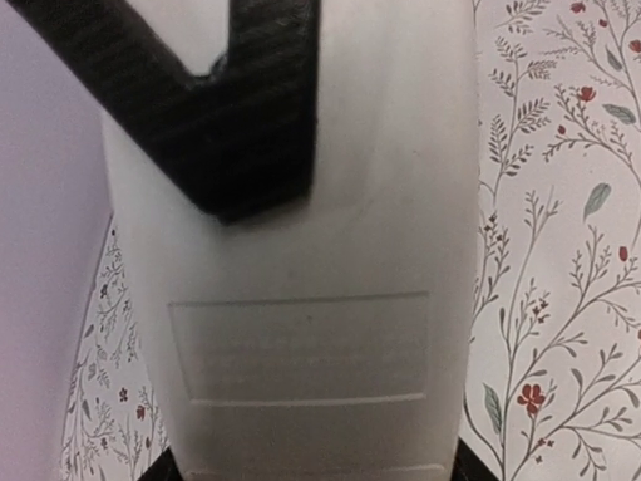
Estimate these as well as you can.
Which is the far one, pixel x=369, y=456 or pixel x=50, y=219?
pixel x=50, y=219
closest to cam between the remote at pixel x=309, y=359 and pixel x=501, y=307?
remote at pixel x=309, y=359
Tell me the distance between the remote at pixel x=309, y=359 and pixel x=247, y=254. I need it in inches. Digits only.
0.7
